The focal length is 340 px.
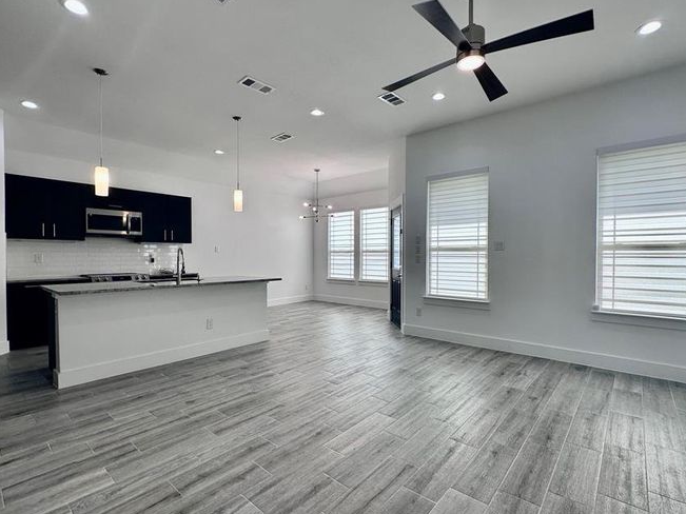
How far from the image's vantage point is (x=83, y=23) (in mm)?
2721

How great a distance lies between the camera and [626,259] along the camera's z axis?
366cm

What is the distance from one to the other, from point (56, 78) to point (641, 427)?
6102 mm

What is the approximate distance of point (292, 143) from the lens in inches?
222

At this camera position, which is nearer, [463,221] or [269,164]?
[463,221]

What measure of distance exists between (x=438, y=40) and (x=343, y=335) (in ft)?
13.3

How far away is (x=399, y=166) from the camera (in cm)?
568

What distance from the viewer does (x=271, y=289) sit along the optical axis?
842cm

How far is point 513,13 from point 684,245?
9.28 feet

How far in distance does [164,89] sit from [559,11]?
3.76 m

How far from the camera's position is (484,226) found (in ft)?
15.3

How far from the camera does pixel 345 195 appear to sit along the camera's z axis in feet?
28.8

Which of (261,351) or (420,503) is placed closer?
(420,503)

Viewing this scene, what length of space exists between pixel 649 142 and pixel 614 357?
2.30 m

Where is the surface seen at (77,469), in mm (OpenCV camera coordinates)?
(-1593, 1277, 2055)

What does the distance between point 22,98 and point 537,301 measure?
6545mm

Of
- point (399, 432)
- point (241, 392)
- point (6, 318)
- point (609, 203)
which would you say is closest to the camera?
point (399, 432)

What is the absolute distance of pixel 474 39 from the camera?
2.17 m

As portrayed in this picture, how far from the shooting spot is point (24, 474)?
2.01 meters

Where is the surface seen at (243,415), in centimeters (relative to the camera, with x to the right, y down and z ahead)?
(-79, 127, 271)

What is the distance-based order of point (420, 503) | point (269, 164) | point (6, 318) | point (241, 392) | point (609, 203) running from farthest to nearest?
point (269, 164) > point (6, 318) > point (609, 203) > point (241, 392) > point (420, 503)

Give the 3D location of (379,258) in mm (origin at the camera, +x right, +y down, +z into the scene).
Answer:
(887, 43, 8097)

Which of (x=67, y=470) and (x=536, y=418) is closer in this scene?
(x=67, y=470)
